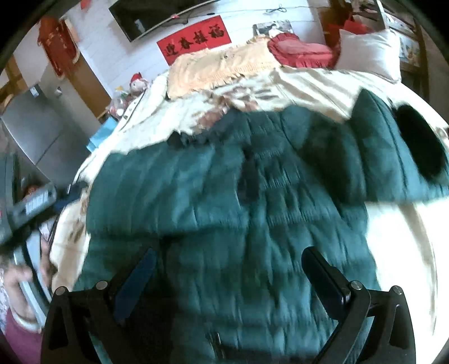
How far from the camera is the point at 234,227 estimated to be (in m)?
0.18

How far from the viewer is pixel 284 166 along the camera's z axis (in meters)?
0.20

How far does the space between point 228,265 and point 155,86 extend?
1.12 meters

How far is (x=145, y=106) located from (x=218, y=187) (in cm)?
93.5

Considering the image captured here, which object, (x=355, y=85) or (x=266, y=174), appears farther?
(x=355, y=85)

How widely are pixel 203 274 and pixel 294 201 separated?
0.393ft

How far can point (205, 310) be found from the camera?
0.13 metres

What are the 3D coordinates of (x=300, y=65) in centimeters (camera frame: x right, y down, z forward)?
(36.1, -65.0, 59.4)

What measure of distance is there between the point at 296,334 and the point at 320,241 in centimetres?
8.6

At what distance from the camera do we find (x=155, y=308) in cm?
15.0

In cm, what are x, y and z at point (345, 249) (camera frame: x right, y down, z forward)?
(10.7, 4.5, 12.4)

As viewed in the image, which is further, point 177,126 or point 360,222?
point 177,126

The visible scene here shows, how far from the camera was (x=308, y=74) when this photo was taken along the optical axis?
42.6 centimetres

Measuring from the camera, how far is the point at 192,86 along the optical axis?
802 millimetres

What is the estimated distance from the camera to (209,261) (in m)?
0.16

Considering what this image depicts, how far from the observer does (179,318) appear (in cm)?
13.4

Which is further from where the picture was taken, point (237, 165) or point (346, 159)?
point (237, 165)
